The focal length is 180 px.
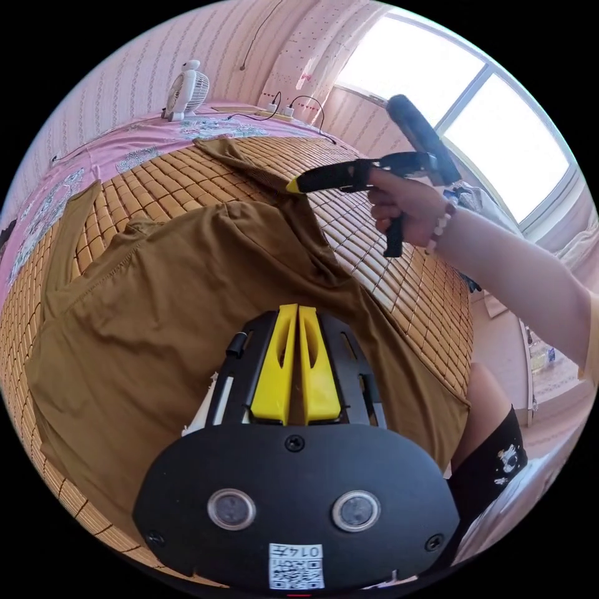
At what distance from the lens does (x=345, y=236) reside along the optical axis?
0.899ft

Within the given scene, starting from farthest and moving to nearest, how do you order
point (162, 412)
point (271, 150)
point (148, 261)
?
point (271, 150) > point (148, 261) > point (162, 412)

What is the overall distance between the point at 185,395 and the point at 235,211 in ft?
0.72

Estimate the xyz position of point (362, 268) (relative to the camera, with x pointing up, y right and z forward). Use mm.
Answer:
(57, 91, 253)

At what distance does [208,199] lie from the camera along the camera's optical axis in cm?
21.5

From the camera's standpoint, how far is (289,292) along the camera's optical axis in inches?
7.41

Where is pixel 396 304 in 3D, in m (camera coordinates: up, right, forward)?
(0.003, 0.144, 0.246)

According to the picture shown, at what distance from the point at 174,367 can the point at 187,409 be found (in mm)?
39

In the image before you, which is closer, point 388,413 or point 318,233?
point 388,413

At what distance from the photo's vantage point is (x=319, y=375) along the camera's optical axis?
75mm

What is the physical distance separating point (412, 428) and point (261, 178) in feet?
1.49

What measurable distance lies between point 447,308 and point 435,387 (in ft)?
0.65

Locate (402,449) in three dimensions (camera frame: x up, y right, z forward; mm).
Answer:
(-48, 34, 42)

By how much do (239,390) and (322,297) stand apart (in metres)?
0.14

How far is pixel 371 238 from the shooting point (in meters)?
0.30

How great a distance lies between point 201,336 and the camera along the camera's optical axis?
0.14 metres

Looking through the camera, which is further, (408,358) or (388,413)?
(408,358)

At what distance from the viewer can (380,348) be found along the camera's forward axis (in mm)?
193

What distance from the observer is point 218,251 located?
185 mm

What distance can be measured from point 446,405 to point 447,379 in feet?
0.15

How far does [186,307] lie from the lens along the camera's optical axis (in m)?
0.15

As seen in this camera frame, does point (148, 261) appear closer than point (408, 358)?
Yes

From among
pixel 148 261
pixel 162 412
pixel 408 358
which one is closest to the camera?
pixel 162 412
